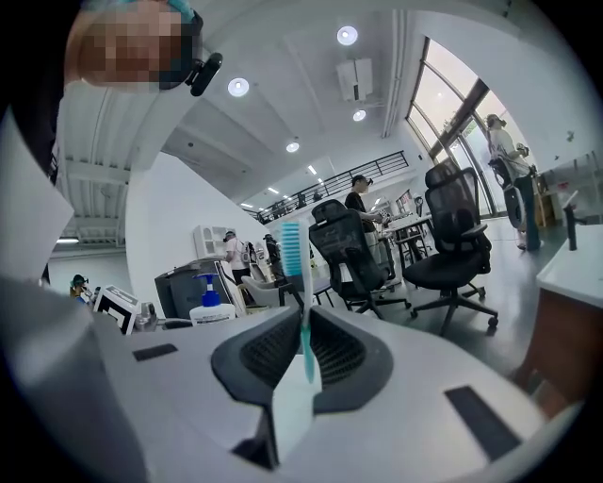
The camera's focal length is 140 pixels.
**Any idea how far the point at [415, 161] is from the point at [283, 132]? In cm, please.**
From the point at [415, 161] to the point at [283, 132] it is 546.3 centimetres.

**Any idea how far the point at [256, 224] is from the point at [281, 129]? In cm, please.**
From the point at [256, 224] to the point at [281, 129] it is 418.6 centimetres.

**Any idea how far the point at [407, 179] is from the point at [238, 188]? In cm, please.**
From the point at [407, 179] to the point at [238, 188] it is 788.0 centimetres.

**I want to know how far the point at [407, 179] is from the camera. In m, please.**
From the viewpoint of this photo, the point at [407, 179] is 4.775 metres away.

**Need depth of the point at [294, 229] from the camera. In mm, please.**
In camera coordinates, the point at [294, 229] has a depth of 90 millimetres.

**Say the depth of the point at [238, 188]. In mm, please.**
The camera is separated from the point at [238, 188] by 6828 millimetres.

